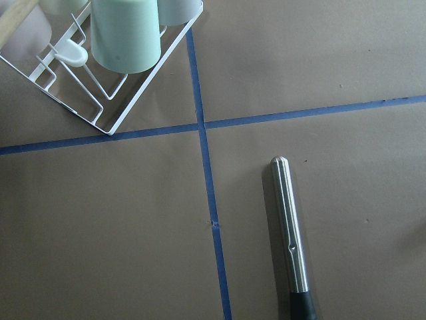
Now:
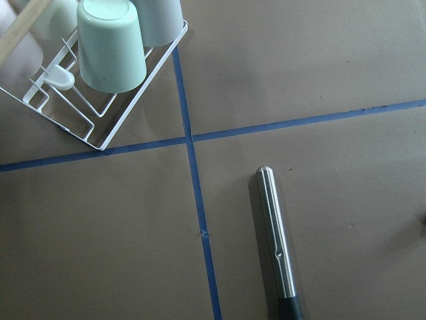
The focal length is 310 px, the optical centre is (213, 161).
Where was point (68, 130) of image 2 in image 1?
[75, 112]
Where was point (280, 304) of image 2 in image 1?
[292, 299]
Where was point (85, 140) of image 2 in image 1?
[93, 123]
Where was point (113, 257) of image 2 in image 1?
[120, 246]
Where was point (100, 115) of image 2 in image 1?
[109, 97]
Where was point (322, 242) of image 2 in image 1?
[336, 237]
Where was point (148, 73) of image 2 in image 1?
[161, 54]
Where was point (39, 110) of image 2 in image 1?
[46, 90]
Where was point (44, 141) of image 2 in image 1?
[50, 123]
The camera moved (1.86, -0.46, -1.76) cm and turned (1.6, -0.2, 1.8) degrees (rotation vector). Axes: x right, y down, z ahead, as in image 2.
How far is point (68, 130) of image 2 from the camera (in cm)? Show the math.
Same point in image 1: (75, 112)
Lens distortion: small
Corrected for the turn = (75, 112) rotated by (-1.6, 0.2, -1.8) degrees = (75, 125)
Disparity in x = 75 - 68 = 7 px, too small to triangulate
Depth by eye: about 42.9 cm
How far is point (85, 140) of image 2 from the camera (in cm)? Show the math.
Same point in image 1: (93, 123)
Lens distortion: small
Corrected for the turn = (93, 123) rotated by (-1.6, 0.2, -1.8) degrees = (94, 136)
Disparity in x = 94 - 85 = 9 px, too small to triangulate
Depth by eye: about 43.1 cm
